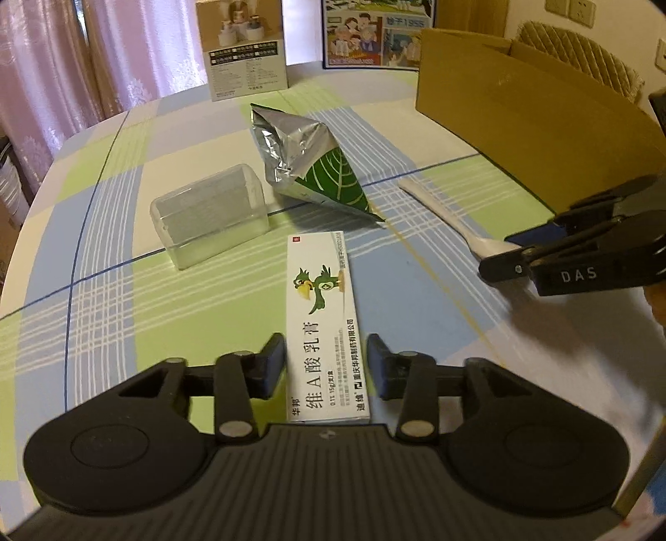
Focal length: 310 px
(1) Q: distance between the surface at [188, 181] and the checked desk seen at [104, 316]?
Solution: 0.167 m
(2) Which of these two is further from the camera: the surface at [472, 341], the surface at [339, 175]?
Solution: the surface at [339, 175]
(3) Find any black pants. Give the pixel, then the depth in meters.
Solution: not in the image
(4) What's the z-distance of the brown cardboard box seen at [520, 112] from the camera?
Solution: 0.246 m
